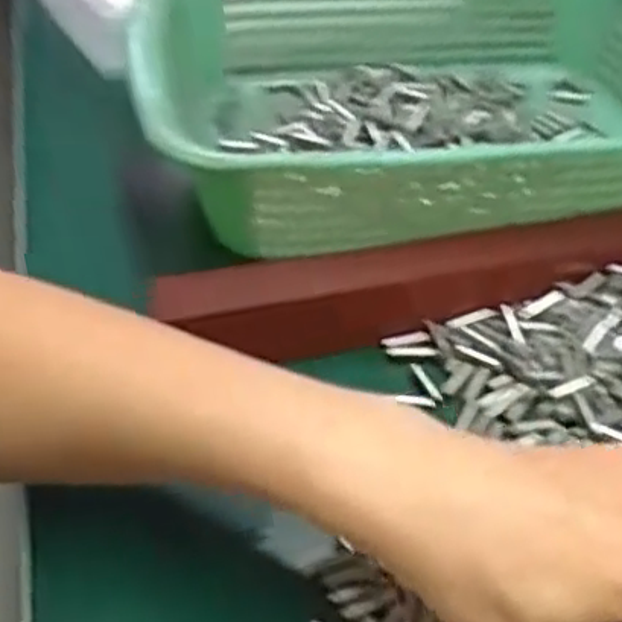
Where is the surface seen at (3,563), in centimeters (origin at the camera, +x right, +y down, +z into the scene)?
(-14.4, 12.1, 44.4)

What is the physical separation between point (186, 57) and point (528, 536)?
0.384m

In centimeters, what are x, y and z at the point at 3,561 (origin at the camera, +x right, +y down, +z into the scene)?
(-14.3, 12.0, 44.3)

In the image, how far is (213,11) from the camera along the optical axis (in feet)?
1.726

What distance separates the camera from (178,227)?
51.1cm

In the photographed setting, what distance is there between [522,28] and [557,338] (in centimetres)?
25.9

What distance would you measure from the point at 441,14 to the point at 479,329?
0.813 ft

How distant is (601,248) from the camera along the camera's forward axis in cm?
40.4

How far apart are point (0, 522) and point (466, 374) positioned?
22.9 centimetres

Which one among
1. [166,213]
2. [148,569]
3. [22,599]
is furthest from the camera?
[166,213]

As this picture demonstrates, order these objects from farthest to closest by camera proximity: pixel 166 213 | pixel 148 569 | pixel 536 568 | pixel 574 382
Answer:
pixel 166 213, pixel 574 382, pixel 148 569, pixel 536 568

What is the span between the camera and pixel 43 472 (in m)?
0.294

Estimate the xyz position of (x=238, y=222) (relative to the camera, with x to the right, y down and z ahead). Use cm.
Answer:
(-3.8, -4.8, 50.2)

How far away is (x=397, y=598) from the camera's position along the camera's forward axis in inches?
11.94

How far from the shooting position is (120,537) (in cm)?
32.3

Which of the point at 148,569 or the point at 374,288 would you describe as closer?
the point at 148,569

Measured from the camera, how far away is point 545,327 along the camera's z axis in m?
0.395

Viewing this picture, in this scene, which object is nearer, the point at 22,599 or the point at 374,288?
the point at 374,288

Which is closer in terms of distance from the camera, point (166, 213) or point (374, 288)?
point (374, 288)

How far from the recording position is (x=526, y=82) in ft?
1.822

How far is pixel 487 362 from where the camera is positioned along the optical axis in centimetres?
38.3

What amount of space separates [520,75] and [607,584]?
1.319 ft

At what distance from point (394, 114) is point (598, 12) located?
0.530 feet
